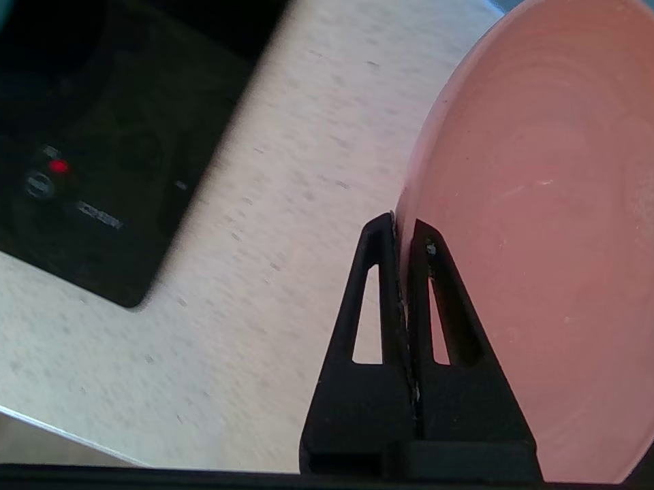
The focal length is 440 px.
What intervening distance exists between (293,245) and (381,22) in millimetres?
129

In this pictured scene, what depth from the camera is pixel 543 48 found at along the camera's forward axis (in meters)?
0.163

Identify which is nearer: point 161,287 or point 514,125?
point 514,125

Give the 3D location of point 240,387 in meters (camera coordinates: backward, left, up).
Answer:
(-0.286, 0.056, -0.092)

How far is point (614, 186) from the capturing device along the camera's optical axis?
0.198 m

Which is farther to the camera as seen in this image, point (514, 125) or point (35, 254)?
point (35, 254)

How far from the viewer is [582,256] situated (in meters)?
0.201

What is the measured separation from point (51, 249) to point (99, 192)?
0.043 m

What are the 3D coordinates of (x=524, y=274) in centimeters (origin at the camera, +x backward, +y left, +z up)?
(-19.1, -8.8, -1.3)

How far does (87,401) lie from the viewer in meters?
0.279

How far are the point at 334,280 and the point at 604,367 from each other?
14.9cm

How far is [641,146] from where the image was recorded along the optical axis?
19.7 centimetres

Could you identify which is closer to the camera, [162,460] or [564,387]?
[564,387]

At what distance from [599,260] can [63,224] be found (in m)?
0.275

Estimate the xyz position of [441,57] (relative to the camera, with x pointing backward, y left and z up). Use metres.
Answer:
(-0.234, -0.062, 0.101)

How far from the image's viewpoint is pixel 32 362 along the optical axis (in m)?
0.271

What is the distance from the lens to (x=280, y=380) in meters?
0.286

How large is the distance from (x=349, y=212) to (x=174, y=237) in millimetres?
98

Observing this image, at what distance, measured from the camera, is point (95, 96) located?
0.228 m

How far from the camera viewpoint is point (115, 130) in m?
0.232

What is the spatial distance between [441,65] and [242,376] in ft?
0.722
